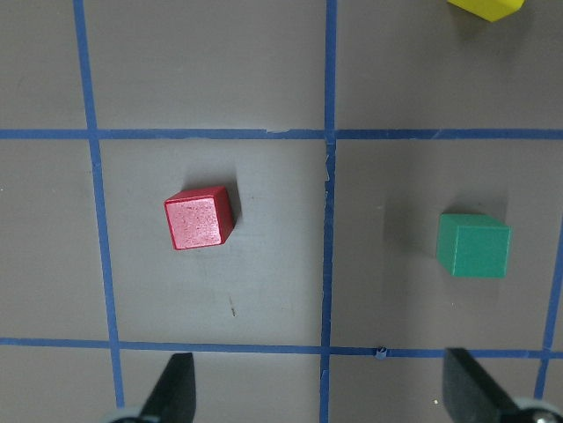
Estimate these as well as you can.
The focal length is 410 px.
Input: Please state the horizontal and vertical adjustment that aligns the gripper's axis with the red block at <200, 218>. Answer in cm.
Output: 9.1cm left, then 2.7cm up.
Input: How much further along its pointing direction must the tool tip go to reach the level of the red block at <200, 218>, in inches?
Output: 8.6in.
